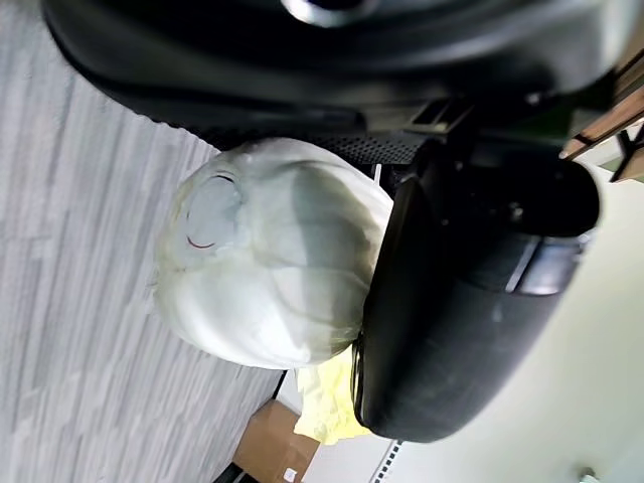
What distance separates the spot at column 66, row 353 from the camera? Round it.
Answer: approximately 89 centimetres
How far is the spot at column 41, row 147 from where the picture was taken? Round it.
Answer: approximately 63 centimetres
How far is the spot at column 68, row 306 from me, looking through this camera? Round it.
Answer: approximately 84 centimetres
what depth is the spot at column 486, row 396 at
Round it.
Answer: approximately 7 centimetres
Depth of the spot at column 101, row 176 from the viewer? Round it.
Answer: approximately 76 centimetres
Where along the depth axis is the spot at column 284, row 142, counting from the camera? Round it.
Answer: approximately 9 centimetres
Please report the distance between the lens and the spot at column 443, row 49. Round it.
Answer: approximately 6 centimetres
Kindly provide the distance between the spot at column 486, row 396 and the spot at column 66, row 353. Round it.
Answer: approximately 119 centimetres
